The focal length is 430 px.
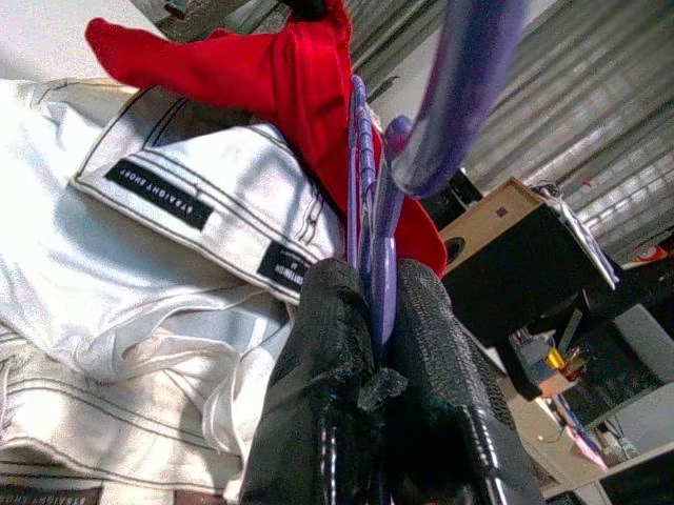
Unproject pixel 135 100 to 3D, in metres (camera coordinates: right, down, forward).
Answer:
(-0.145, -0.110, 0.311)

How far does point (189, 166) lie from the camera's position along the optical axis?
0.754ft

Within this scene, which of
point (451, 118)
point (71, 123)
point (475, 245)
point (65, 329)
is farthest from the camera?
point (475, 245)

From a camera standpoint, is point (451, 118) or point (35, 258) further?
point (35, 258)

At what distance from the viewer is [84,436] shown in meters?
0.206

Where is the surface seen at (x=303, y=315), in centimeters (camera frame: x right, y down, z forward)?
(-0.5, 1.1, 7.1)

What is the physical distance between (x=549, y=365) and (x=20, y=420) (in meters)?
1.285

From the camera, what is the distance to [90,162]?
0.930ft

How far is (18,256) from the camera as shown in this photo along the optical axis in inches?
9.72

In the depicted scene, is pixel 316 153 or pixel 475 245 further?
pixel 475 245

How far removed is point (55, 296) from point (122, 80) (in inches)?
5.39

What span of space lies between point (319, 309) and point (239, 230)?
0.586 ft

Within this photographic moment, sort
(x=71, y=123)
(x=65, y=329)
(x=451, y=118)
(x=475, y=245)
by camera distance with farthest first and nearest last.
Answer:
(x=475, y=245), (x=71, y=123), (x=65, y=329), (x=451, y=118)

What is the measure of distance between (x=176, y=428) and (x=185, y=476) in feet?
0.092

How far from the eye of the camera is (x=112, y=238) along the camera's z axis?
0.275 metres

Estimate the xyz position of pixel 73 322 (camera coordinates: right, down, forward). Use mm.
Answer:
(-144, 39, 235)

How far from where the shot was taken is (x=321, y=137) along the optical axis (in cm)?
27.3

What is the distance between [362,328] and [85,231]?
26.2cm

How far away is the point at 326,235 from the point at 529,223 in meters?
0.845

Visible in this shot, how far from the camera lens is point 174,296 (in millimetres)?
275

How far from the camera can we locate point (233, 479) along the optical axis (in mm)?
266

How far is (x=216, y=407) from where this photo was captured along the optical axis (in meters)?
0.260

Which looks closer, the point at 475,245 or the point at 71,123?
the point at 71,123
